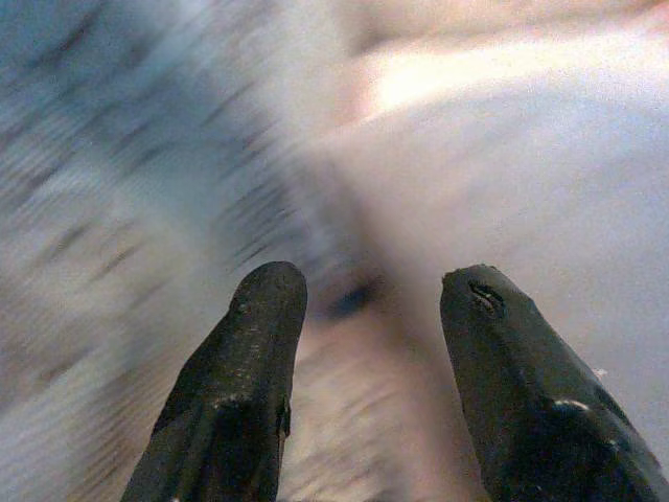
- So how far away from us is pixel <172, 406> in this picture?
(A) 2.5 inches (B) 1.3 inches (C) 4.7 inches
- A
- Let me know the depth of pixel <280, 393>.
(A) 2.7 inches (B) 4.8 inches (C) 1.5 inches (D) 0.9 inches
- A
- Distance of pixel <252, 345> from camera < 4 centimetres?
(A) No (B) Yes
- A
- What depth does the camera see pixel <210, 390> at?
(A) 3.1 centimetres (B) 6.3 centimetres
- B
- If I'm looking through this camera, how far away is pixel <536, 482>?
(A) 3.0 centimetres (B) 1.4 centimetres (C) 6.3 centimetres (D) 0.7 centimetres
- C
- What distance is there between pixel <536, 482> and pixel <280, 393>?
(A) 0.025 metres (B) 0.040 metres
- B
